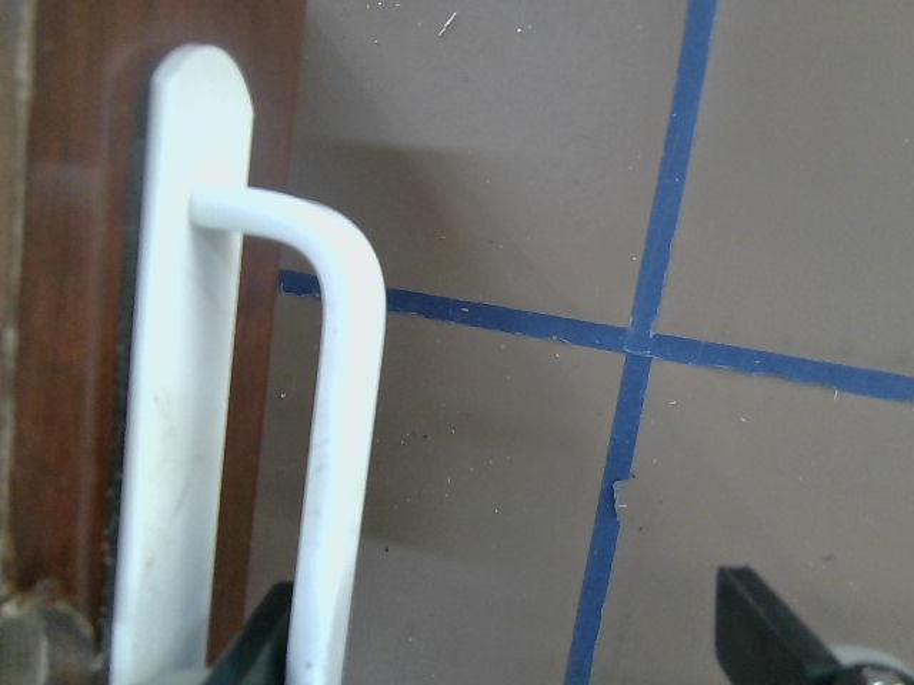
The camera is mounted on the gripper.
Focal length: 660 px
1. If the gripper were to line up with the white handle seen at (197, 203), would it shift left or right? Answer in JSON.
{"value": "left"}
